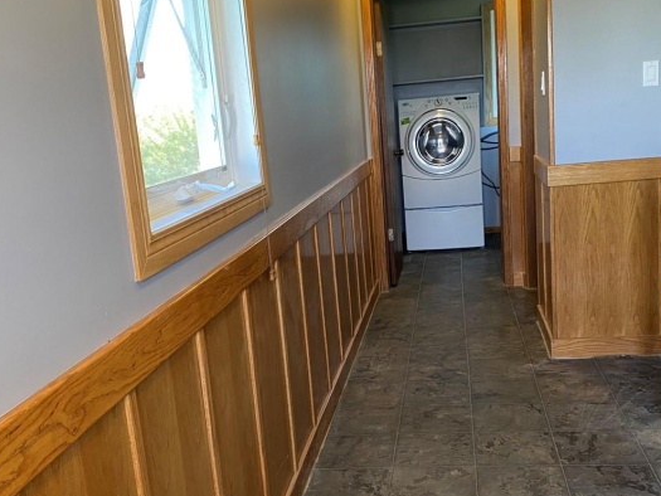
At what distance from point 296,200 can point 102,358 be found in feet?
5.45

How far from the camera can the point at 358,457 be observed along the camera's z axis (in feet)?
9.08

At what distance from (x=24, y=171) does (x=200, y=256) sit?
69 cm

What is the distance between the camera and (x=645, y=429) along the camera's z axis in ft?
9.11

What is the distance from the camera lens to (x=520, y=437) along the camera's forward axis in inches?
110

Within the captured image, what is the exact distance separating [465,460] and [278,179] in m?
1.18

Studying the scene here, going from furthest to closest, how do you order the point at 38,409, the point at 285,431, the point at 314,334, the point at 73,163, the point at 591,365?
the point at 591,365 > the point at 314,334 > the point at 285,431 > the point at 73,163 > the point at 38,409

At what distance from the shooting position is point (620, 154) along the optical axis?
348 centimetres

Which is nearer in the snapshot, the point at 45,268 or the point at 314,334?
the point at 45,268

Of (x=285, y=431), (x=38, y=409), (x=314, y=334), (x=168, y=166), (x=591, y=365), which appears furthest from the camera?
(x=591, y=365)

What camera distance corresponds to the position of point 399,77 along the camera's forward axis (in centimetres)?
703

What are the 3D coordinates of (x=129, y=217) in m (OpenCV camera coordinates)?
(-0.34, -0.05, 1.32)

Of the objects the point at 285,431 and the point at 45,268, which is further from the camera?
the point at 285,431

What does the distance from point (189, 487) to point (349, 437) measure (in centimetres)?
149

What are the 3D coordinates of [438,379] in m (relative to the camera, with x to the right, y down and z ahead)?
(0.50, 0.61, 3.49)

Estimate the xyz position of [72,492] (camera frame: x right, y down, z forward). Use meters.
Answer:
(-0.36, 0.34, 1.06)

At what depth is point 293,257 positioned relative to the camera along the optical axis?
2640 millimetres

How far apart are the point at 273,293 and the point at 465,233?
4.34 metres

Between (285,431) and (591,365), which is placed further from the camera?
(591,365)

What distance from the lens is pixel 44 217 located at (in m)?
1.06

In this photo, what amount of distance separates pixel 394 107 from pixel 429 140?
0.40 metres

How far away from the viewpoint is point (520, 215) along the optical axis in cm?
516

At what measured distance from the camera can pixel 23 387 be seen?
969mm
